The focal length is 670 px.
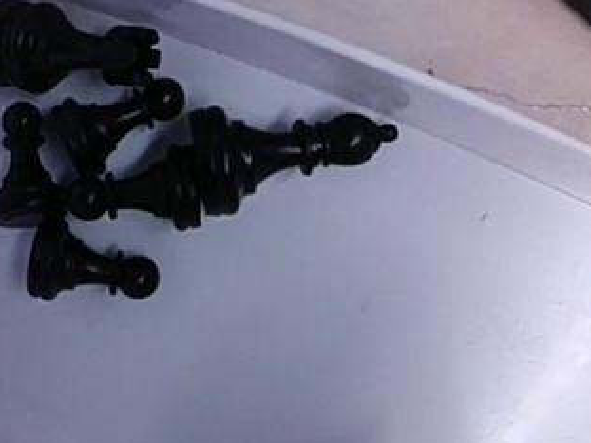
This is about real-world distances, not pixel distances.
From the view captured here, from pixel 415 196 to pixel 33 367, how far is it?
85 millimetres

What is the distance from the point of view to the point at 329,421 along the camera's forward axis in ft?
0.420

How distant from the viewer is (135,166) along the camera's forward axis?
0.414ft

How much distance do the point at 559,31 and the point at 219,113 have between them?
0.232ft

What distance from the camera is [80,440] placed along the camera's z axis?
0.130 m

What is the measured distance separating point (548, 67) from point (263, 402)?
0.088 metres

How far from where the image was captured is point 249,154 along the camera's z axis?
0.116 metres

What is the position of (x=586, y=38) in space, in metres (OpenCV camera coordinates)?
(0.060, -0.037, 0.126)

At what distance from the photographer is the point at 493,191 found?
0.415ft

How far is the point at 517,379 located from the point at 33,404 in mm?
100

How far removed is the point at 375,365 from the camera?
0.418 feet

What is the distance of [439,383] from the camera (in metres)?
0.127

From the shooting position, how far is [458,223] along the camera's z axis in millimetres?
126

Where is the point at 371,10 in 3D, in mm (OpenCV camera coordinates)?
(15, -42, 128)

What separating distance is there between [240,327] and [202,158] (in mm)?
35

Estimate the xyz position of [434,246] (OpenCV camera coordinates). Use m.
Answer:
(0.026, 0.005, 0.126)

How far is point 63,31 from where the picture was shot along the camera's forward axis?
11.6 centimetres

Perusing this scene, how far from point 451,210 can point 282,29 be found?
0.156ft
